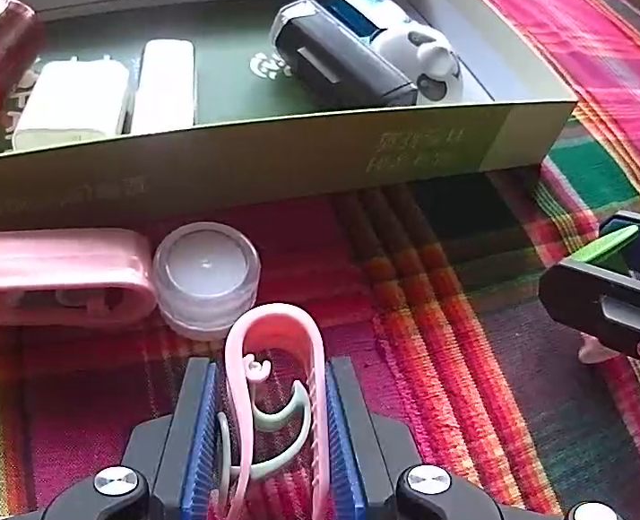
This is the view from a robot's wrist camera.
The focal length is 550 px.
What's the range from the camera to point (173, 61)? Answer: About 19.3 centimeters from the camera.
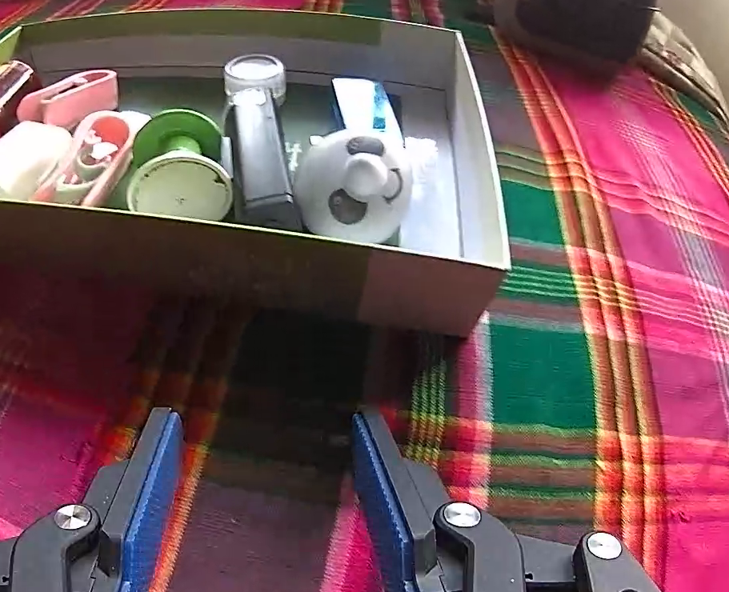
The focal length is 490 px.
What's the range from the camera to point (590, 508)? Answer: About 12.4 centimeters from the camera.
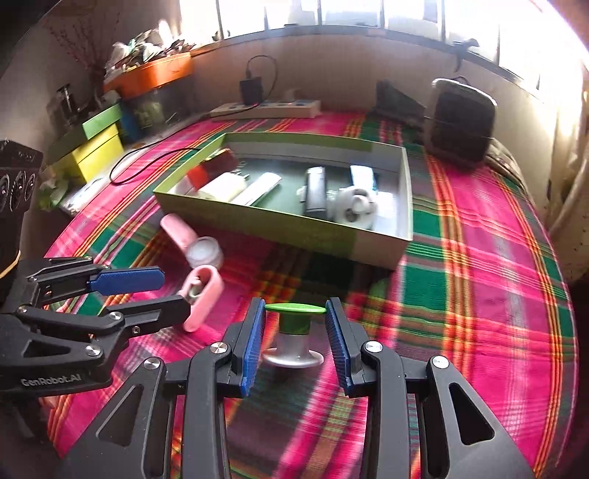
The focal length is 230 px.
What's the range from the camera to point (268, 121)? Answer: About 40.9 centimeters from the camera.
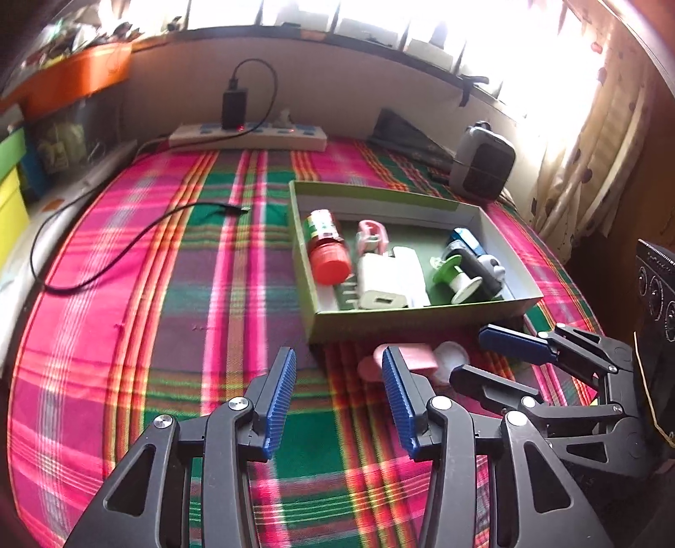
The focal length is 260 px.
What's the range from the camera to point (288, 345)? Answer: About 15.7 centimeters from the camera.
